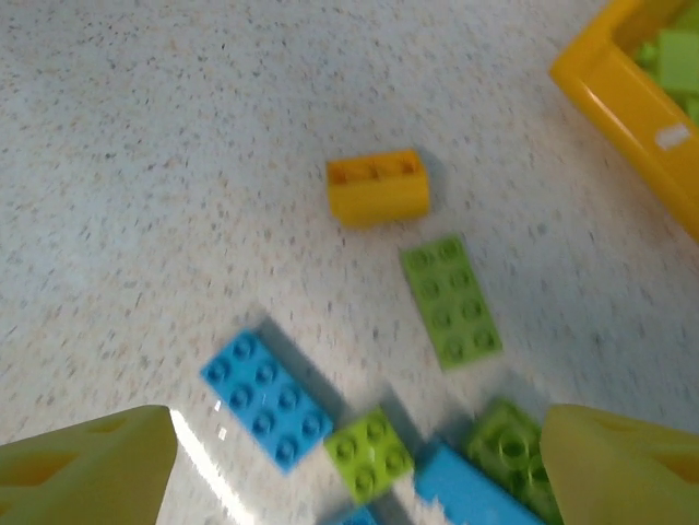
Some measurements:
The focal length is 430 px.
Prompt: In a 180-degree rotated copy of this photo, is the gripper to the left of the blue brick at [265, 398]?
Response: yes

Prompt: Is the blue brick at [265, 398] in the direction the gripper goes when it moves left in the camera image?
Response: yes

